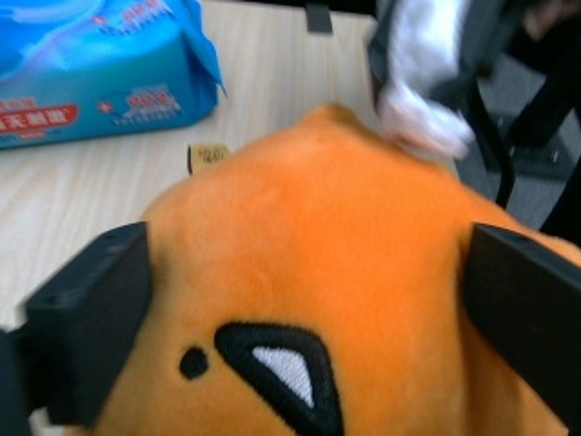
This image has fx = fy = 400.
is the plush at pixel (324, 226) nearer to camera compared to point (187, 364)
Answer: No
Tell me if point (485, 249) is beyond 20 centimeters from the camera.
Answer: No
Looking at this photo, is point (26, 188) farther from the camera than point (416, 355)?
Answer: Yes
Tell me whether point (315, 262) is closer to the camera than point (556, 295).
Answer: No
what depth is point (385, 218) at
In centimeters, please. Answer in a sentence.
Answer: Seen from the camera, point (385, 218) lies at a depth of 10.0 centimeters.
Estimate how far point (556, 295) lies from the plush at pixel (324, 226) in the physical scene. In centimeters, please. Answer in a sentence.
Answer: The actual distance between the plush at pixel (324, 226) and point (556, 295) is close to 5.7 centimeters.
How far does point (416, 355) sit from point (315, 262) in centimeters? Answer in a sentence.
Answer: Point (416, 355) lies at a distance from point (315, 262) of about 3.1 centimeters.
